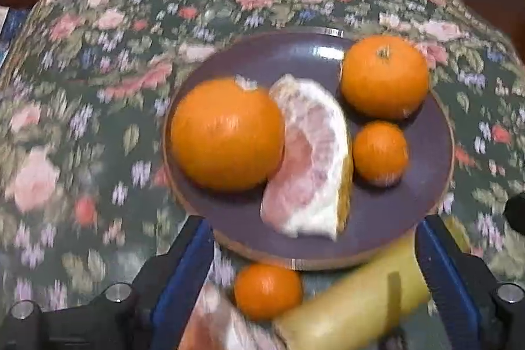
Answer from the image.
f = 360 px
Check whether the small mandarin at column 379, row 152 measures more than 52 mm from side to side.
no

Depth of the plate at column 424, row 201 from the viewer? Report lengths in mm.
The camera is 207 mm from the plate at column 424, row 201.

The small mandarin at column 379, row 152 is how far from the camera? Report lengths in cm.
It's 20.2 cm away.

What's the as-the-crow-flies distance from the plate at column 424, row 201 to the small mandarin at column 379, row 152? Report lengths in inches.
About 1.7 in apart.

